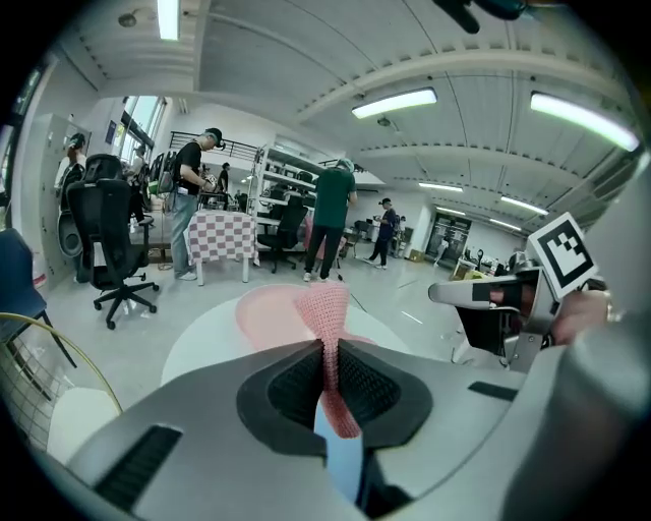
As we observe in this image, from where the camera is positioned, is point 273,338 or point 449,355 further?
point 449,355

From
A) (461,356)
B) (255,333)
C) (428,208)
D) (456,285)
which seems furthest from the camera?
(428,208)

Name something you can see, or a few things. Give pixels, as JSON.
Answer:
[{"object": "cloth", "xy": [329, 335]}, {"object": "blue plate", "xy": [341, 463]}]

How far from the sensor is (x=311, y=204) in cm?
282.6

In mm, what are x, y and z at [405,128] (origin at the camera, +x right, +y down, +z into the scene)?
(1384, -2463, 2076)

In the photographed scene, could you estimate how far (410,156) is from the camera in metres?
2.89

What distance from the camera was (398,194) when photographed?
5.49 metres

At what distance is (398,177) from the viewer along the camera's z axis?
436.5 cm

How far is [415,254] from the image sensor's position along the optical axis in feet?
18.01

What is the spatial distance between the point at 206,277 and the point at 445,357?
2.69 meters

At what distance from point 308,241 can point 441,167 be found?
363.6cm

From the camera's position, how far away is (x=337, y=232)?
5.985ft

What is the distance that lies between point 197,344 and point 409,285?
3208mm

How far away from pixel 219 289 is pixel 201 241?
526 millimetres

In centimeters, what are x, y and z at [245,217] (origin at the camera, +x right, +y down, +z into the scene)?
(-85.4, -48.7, 143.4)

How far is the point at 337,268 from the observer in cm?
287.4

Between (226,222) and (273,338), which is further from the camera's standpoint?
(226,222)

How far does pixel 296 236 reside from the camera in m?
2.28
